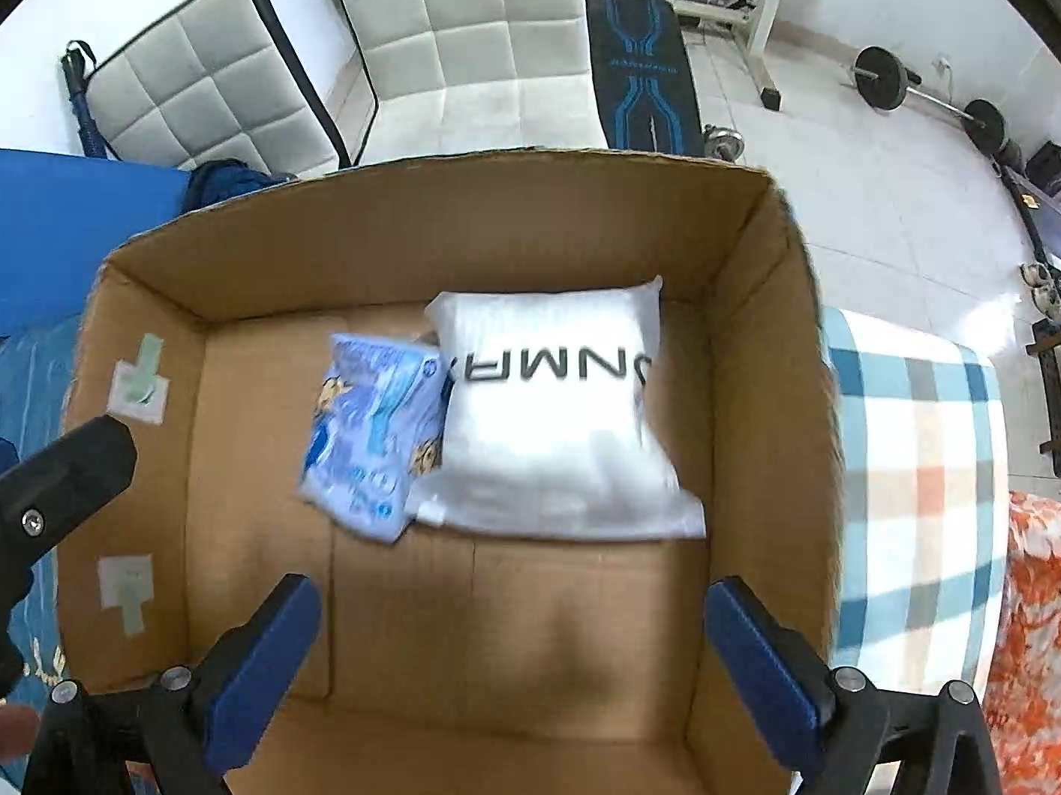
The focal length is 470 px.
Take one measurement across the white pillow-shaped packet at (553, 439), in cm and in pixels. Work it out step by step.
Physical size ≈ 10.5 cm
Endpoints: (549, 294), (556, 538)
Size in the image = √((556 - 549)² + (538 - 294)²) = 244 px
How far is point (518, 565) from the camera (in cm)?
23.0
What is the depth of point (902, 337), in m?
0.224
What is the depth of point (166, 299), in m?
0.223
